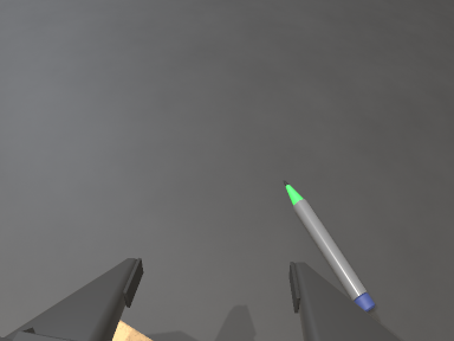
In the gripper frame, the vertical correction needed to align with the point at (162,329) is 5.9 centimeters down.
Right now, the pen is 9.9 centimeters from the gripper tips.
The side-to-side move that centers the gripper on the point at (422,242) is 12.7 centimeters to the right.
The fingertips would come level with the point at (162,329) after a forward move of 2.7 centimeters.
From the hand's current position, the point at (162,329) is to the left.
